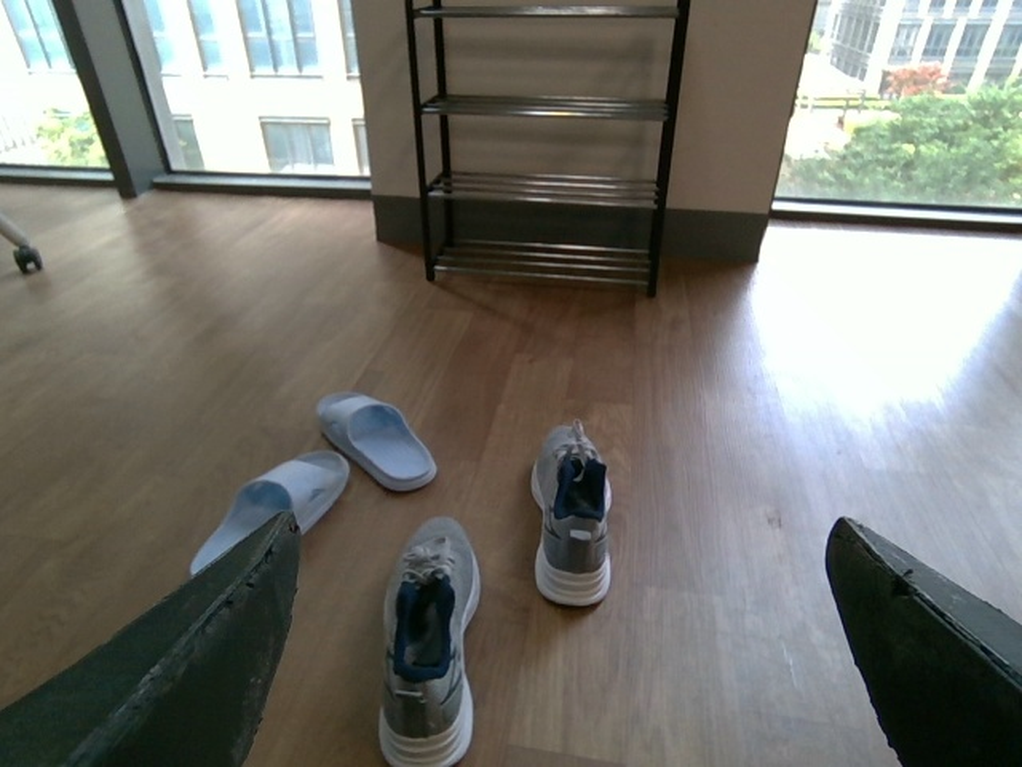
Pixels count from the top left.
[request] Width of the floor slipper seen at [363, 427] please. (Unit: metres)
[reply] 0.10 meters
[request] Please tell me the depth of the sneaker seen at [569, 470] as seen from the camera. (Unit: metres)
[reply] 0.68 meters
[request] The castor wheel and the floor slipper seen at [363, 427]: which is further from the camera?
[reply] the castor wheel
